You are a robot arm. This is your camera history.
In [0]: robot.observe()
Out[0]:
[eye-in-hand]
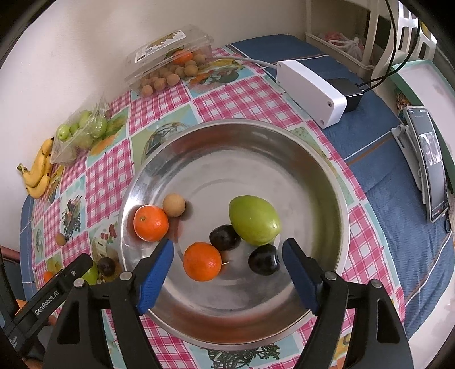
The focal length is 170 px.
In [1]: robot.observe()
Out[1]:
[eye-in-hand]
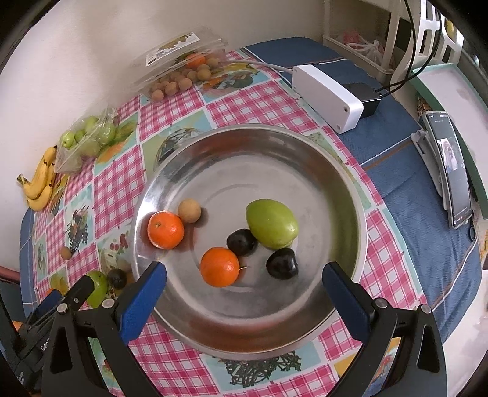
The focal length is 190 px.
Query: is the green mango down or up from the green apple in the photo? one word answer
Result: up
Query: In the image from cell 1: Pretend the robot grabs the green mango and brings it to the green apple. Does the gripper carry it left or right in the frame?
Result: left
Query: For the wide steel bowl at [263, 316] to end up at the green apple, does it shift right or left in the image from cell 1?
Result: left
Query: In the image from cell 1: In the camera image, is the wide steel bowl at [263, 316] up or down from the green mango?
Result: down
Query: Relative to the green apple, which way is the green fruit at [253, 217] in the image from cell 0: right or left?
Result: right
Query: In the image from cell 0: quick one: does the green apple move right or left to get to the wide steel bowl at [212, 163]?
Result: right
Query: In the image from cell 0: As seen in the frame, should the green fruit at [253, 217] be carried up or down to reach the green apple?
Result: up
